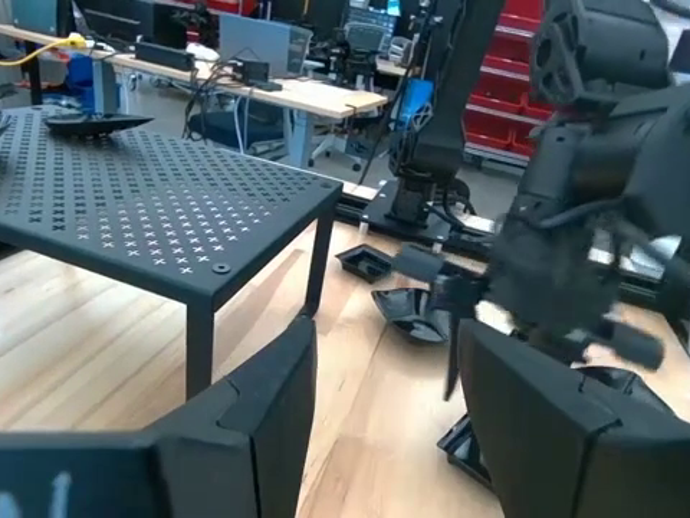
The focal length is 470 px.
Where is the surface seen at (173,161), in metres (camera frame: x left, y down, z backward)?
(0.142, -0.080, -0.386)

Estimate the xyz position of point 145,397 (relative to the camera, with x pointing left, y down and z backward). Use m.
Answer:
(0.145, 0.101, -0.338)

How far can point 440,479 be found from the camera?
32.0cm

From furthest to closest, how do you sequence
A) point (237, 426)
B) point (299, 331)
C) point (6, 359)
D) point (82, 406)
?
1. point (6, 359)
2. point (82, 406)
3. point (299, 331)
4. point (237, 426)

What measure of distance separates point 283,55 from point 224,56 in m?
0.31

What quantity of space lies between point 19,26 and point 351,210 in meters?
2.56

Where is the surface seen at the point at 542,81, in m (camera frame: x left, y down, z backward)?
(-0.130, -0.117, -0.306)

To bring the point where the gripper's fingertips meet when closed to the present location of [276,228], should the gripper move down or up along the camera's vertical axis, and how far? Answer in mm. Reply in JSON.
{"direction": "up", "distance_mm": 40}

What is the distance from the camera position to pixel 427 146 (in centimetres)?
59.0

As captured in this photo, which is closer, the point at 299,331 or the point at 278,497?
the point at 278,497

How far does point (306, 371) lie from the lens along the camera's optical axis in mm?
90

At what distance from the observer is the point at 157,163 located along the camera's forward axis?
376 millimetres

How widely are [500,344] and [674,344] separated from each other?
595mm

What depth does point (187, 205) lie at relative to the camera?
31.6 centimetres

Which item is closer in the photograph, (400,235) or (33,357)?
(33,357)

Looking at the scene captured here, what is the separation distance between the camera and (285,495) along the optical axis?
7.7 centimetres

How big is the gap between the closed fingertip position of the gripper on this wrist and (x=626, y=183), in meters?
0.20

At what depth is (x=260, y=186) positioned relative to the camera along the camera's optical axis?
37.1 cm

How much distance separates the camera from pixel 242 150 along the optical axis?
245.4cm

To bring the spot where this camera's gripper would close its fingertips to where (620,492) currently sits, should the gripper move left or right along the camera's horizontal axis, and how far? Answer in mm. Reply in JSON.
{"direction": "right", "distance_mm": 21}

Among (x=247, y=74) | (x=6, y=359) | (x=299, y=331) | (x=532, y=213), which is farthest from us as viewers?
(x=247, y=74)

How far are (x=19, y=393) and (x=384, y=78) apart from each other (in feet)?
11.14

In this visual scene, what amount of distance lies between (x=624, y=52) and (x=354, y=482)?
1.053 feet

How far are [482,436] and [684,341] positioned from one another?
602 millimetres

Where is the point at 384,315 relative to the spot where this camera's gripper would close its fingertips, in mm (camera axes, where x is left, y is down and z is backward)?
(-28, 35, -344)

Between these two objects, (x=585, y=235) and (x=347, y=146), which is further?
(x=347, y=146)

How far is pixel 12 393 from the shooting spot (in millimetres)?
320
